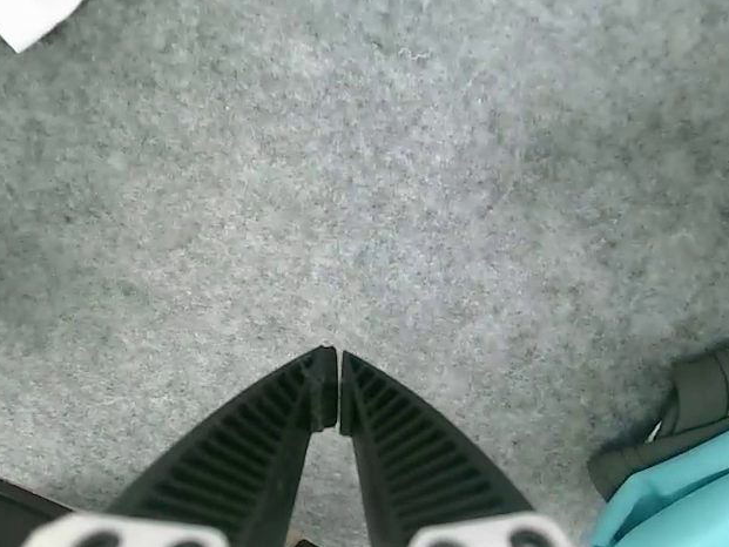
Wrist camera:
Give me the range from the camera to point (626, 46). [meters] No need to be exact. 0.19 meters
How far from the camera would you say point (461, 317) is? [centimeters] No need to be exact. 23 centimeters
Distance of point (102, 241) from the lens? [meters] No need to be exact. 0.22 meters
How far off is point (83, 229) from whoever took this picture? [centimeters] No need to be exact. 22 centimeters
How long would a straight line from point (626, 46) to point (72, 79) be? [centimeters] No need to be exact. 20 centimeters
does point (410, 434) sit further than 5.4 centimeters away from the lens yes
